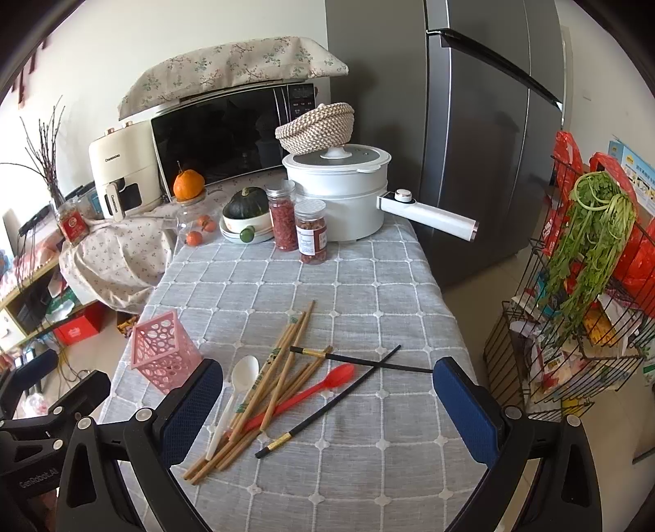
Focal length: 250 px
closest to lens, the white spoon at 236,393 or the grey fridge at 471,143:
the white spoon
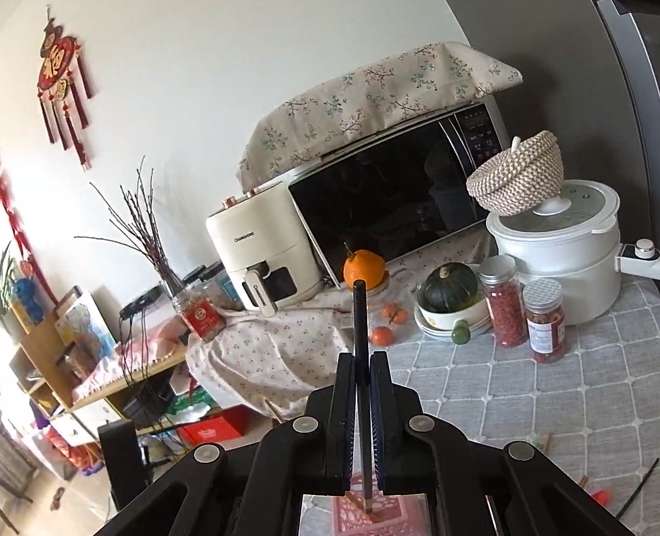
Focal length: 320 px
closest to lens, pixel 630,201 or pixel 579,142:
pixel 630,201
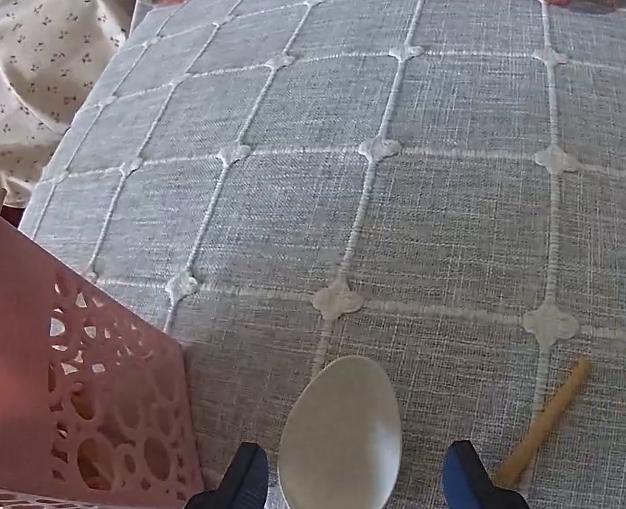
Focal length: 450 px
closest to lens, pixel 231,88 or pixel 526,430:
pixel 526,430
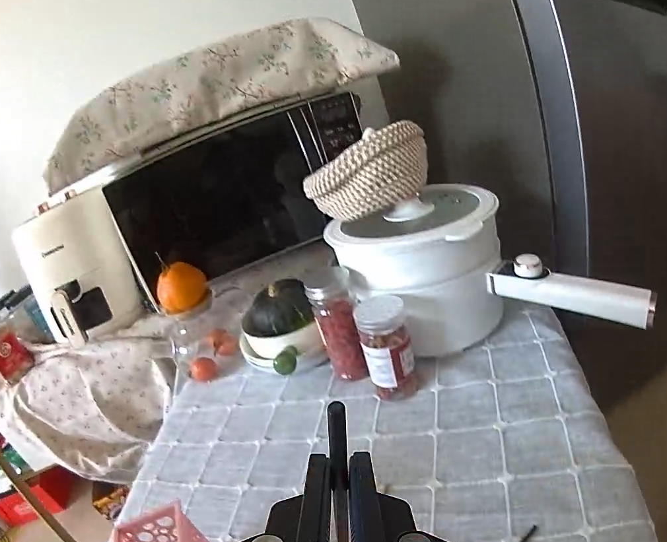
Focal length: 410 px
closest to lens, the pink perforated basket at 161,541 or the microwave at 234,195:
the pink perforated basket
